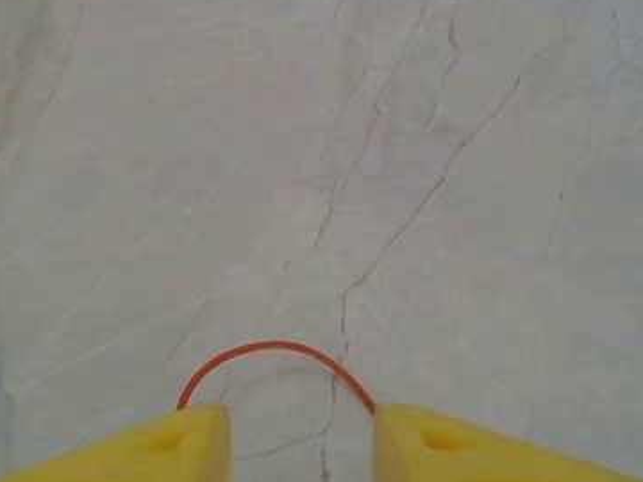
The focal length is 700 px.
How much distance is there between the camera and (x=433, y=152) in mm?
205

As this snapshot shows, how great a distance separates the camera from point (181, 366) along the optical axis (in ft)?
0.595

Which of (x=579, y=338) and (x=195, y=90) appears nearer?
(x=579, y=338)

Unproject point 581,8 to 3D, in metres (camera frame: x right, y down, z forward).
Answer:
(0.085, -0.076, 0.226)

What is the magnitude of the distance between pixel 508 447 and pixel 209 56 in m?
0.174

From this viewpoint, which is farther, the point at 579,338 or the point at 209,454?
the point at 579,338

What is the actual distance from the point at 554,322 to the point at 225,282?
86 mm

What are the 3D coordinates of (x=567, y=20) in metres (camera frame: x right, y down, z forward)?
(0.080, -0.072, 0.224)

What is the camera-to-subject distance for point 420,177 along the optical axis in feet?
0.663

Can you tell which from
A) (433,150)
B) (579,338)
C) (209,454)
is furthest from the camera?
(433,150)

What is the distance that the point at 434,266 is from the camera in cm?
19.1

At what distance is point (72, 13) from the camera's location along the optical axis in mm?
231

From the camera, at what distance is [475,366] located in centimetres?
18.0

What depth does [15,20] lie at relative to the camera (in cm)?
23.0

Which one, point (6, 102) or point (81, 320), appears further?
point (6, 102)

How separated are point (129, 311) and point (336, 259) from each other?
0.057 metres

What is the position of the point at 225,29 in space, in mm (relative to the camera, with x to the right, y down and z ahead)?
(-32, -70, 226)

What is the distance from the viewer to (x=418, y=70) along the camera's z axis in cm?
21.7

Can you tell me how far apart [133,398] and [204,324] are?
26 millimetres

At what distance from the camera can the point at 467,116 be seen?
8.27 inches

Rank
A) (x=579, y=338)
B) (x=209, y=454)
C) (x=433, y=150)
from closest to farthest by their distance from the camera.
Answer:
(x=209, y=454) → (x=579, y=338) → (x=433, y=150)

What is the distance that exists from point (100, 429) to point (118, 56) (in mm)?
117

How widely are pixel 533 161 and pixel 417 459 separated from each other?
145 mm
